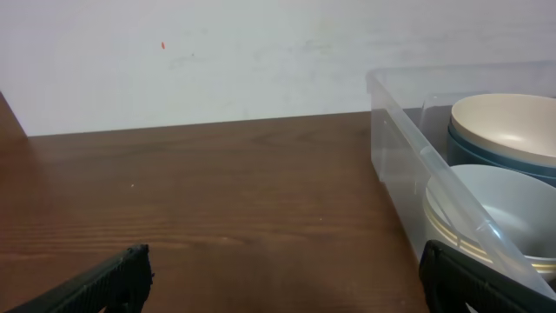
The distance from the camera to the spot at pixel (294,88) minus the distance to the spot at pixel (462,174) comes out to 29 centimeters.
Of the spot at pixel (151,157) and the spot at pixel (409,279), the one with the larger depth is the spot at pixel (151,157).
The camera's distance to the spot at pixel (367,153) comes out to 47 centimeters.
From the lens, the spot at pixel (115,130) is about 62 centimeters away.
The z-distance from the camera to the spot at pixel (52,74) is 55 centimeters.
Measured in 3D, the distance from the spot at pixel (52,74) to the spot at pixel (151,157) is 28 centimeters.
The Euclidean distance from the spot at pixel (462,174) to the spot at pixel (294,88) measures 37 centimeters.
